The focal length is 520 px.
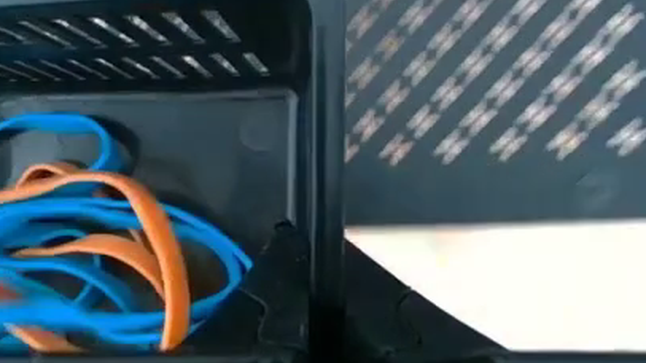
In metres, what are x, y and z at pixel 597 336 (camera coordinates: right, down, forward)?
(0.140, 0.080, 0.285)

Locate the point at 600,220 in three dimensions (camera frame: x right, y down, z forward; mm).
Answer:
(142, 20, 284)

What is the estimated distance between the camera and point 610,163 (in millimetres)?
283

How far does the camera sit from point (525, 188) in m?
0.287

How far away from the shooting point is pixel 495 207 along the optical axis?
28.9 cm

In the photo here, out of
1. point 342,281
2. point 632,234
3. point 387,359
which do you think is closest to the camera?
point 387,359

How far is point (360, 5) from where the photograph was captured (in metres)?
0.294

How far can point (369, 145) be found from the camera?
0.294m

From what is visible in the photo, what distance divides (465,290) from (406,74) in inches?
4.81

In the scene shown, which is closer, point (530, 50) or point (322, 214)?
point (322, 214)

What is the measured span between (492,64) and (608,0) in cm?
6.5

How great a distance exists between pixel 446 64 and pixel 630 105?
94 millimetres

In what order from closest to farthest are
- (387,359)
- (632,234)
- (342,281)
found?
1. (387,359)
2. (342,281)
3. (632,234)

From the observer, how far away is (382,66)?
0.961 feet

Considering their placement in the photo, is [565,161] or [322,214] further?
[565,161]

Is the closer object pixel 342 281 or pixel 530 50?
pixel 342 281

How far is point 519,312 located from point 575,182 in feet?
0.244

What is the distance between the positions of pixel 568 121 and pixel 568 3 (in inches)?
2.46

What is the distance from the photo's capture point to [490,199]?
0.947 feet

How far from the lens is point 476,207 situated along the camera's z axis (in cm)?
28.9

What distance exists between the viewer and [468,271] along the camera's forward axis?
29.0 centimetres

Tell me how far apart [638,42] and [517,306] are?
0.150 meters

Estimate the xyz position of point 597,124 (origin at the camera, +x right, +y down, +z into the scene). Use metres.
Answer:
(0.141, -0.030, 0.284)
